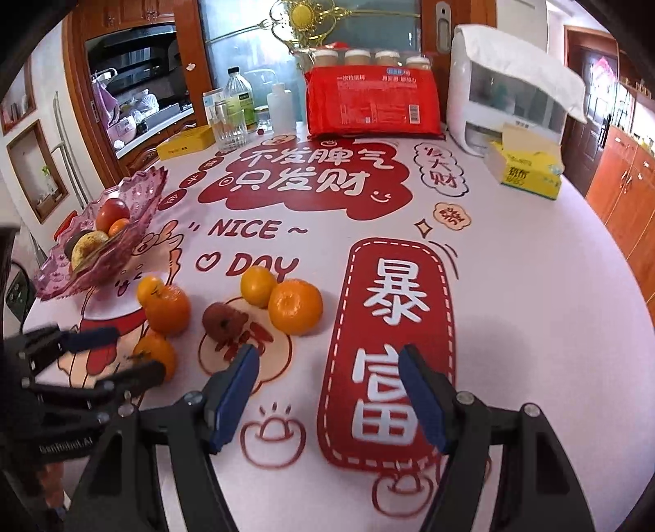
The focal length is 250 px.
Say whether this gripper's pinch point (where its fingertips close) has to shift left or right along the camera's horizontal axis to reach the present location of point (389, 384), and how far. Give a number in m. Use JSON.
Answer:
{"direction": "right", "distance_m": 0.041}

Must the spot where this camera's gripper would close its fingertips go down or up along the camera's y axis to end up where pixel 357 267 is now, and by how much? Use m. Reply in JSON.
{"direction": "up", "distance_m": 0.050}

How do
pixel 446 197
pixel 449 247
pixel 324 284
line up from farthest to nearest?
pixel 446 197, pixel 449 247, pixel 324 284

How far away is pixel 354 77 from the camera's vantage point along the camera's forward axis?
1.193 feet

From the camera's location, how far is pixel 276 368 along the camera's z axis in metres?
0.17

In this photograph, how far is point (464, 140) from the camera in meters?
0.39

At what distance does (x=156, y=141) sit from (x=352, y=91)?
1456 mm

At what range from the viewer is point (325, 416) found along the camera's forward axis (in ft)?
0.49

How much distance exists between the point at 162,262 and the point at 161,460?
22.2 cm

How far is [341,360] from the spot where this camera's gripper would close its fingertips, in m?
0.05

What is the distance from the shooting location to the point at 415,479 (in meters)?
0.12

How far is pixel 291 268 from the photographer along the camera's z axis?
0.23 meters

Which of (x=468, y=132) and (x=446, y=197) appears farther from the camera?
(x=468, y=132)

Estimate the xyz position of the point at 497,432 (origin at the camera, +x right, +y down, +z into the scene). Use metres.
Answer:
(0.058, 0.052, 0.060)

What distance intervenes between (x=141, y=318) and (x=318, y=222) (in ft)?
0.73

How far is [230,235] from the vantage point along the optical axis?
274mm

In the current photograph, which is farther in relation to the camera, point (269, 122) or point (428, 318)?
point (269, 122)

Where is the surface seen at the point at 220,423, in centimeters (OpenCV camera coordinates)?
(-3.6, 4.7, 6.8)

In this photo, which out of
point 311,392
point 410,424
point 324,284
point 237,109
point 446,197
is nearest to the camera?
point 410,424

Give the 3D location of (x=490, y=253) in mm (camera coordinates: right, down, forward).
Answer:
(175, -30, 230)

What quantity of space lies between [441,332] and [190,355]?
20.4 centimetres

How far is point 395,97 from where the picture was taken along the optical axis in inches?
15.21

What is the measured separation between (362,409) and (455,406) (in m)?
0.09

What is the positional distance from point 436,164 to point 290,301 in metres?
0.36

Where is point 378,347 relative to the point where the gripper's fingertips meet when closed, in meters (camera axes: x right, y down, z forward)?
(0.036, 0.012, 0.049)

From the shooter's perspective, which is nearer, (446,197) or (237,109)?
(446,197)

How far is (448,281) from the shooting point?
0.694ft
